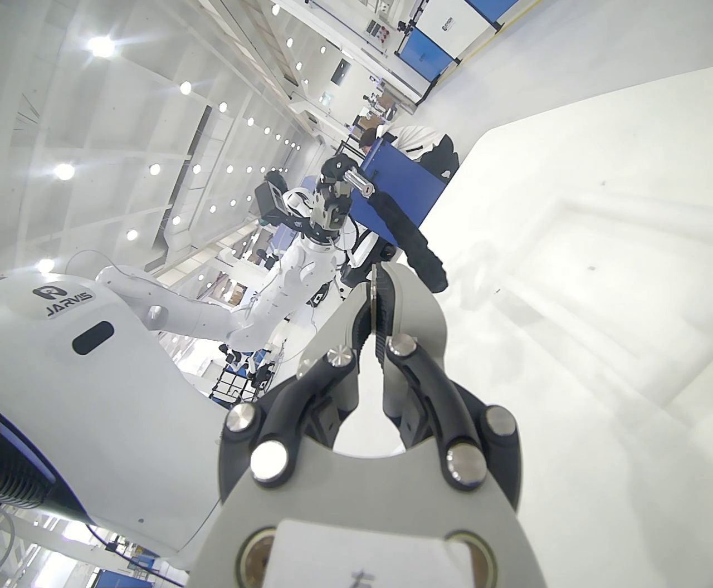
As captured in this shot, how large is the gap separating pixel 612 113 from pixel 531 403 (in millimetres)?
456

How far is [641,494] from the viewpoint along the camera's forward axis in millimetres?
180

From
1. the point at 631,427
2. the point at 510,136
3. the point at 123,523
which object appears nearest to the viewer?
the point at 631,427

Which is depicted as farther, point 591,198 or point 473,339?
point 473,339

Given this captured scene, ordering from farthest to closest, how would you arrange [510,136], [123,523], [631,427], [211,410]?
[510,136] > [211,410] > [123,523] > [631,427]

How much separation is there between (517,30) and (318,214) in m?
4.206

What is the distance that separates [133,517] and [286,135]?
25.920 feet

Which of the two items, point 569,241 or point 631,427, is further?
point 569,241

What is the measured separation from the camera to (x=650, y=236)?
25.8 centimetres

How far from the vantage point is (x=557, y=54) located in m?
1.860

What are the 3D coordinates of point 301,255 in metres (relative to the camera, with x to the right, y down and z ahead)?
(-0.122, -0.054, 0.540)

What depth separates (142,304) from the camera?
21.91 inches

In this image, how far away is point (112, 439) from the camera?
1.033 feet

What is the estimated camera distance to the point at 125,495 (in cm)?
31.2

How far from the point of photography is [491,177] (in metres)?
0.623

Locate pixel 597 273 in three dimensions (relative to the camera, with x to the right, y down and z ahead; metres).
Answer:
(0.263, -0.010, 0.292)

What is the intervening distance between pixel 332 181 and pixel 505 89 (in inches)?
114.20

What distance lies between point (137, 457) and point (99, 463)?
43mm

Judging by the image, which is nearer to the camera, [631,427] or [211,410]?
[631,427]

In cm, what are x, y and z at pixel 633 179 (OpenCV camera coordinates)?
(33.8, -12.9, 31.6)

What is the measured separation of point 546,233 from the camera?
1.250 ft

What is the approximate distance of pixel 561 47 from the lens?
1867 mm

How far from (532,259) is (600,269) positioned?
95 millimetres
